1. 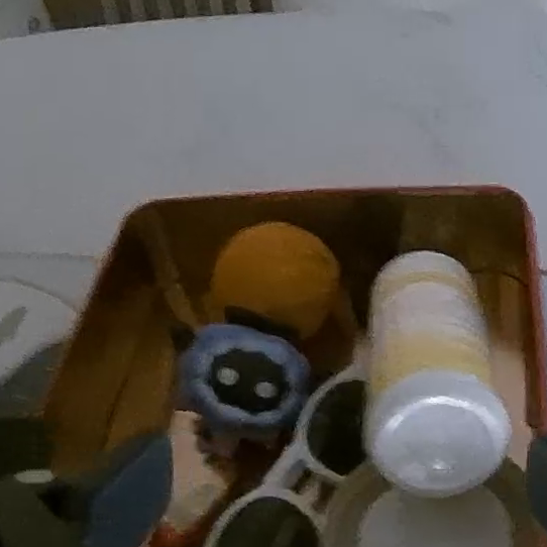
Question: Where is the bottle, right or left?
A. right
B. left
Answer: A

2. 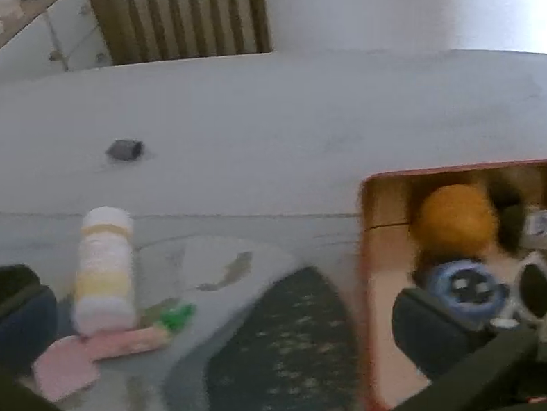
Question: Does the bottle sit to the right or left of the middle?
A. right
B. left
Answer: B

